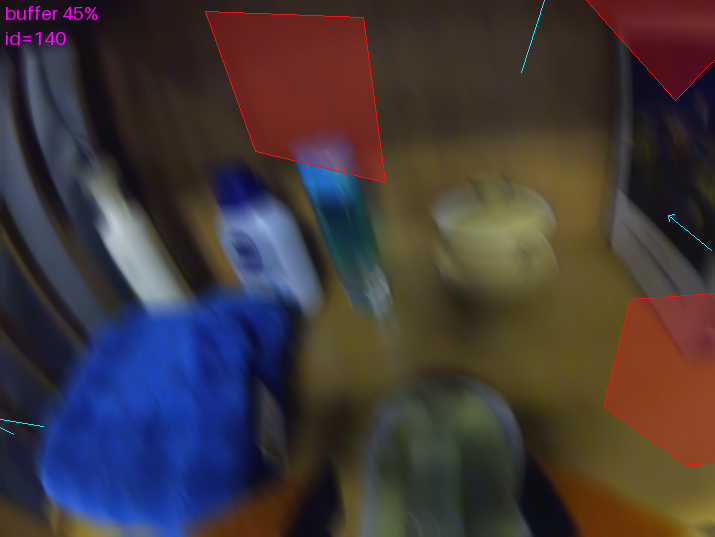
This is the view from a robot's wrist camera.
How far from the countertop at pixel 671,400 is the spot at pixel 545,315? 12.5 centimeters
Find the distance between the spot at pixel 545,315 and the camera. 28.1 centimeters
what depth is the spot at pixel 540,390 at 22.3 centimeters
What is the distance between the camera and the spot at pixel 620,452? 16.4 centimeters
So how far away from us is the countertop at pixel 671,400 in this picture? 17.8 centimeters
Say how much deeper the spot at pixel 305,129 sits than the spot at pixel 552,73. 7.8 centimeters
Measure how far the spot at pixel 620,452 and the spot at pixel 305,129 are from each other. 38.1 centimeters
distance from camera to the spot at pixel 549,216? 29.4 centimeters
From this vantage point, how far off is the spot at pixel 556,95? 28.6 centimeters
